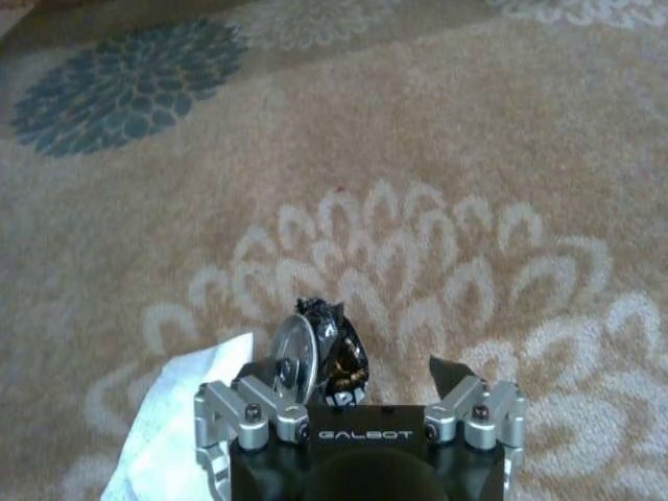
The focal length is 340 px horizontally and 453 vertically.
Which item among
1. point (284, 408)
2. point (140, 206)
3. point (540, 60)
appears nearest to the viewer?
point (284, 408)

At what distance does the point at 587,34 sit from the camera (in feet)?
1.453

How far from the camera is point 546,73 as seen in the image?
404 millimetres

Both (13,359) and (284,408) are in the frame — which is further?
(13,359)

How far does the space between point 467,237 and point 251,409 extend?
0.711 ft

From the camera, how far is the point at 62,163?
16.59 inches

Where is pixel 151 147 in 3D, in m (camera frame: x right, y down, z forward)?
(-0.235, -0.099, 0.417)

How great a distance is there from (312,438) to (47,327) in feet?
0.943

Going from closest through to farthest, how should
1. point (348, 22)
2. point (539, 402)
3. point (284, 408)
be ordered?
point (284, 408)
point (539, 402)
point (348, 22)

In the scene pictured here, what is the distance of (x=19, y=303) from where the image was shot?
30.0 cm

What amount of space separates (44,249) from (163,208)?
11.9cm

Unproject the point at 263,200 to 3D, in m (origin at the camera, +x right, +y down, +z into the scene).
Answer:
(-0.077, -0.040, 0.338)

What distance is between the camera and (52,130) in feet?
1.549

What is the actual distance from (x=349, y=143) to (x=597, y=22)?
1.229ft

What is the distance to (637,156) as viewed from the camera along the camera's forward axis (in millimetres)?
311

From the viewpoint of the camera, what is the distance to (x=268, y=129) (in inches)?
16.06

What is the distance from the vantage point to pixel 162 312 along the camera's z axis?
0.277 m

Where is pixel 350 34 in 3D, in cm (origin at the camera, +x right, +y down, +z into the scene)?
(1.6, -25.8, 52.9)

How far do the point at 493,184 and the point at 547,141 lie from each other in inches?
3.09

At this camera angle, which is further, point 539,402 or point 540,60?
point 540,60

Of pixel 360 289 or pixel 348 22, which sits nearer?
pixel 360 289

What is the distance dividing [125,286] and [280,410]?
0.239 metres

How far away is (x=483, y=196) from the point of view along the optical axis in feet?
1.002
